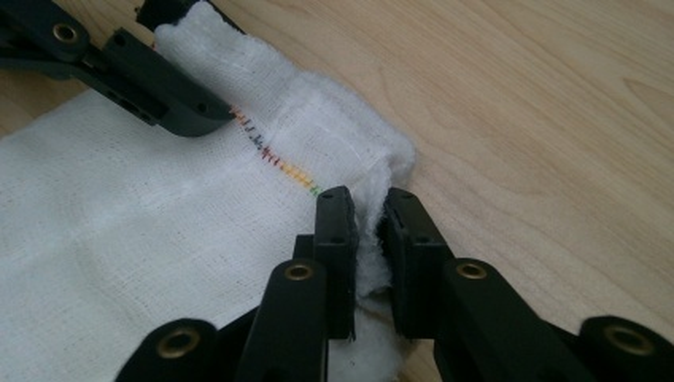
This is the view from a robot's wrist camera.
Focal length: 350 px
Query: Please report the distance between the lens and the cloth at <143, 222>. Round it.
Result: I'd say 10 cm.
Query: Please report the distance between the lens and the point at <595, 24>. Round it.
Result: I'd say 14 cm.
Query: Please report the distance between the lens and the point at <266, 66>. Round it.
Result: I'd say 10 cm.
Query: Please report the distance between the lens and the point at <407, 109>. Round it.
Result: I'd say 13 cm.
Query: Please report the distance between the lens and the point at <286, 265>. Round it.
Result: I'd say 7 cm.
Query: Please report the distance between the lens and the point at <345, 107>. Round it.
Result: I'd say 11 cm.
